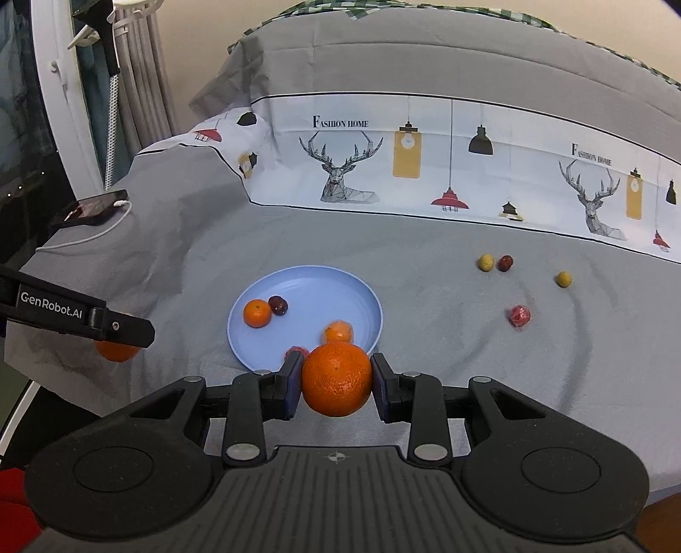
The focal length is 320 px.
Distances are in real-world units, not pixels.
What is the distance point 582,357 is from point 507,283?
0.570 feet

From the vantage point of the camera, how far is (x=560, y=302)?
0.41 metres

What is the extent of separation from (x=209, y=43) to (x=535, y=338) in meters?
1.18

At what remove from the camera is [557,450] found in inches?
1.93

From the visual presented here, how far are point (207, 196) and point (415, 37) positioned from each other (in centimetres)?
56.4

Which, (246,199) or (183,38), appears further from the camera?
(183,38)

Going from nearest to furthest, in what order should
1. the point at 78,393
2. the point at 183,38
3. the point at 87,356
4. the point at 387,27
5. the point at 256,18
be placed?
the point at 78,393 → the point at 87,356 → the point at 387,27 → the point at 256,18 → the point at 183,38

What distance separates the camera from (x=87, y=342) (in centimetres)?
29.9

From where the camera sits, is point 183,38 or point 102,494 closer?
point 102,494

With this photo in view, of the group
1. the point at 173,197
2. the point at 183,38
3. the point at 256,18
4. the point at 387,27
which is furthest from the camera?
the point at 183,38

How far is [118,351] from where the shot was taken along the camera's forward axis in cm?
17.4

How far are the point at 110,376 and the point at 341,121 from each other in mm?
672

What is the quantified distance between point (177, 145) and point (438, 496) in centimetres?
70.2

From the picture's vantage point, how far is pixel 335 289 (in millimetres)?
461

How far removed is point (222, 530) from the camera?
3.6 cm

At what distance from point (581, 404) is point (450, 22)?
76.8 centimetres

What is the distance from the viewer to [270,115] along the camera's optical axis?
0.68m

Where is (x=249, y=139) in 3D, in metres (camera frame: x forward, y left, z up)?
(0.643, 0.199, 0.327)

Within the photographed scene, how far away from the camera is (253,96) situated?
700mm

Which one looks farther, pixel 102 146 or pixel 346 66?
pixel 102 146

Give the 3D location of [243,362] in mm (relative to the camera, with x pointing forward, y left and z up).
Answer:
(355, 111, -91)

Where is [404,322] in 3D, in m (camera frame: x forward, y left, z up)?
(0.417, -0.088, -0.050)

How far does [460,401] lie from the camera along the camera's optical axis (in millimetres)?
89
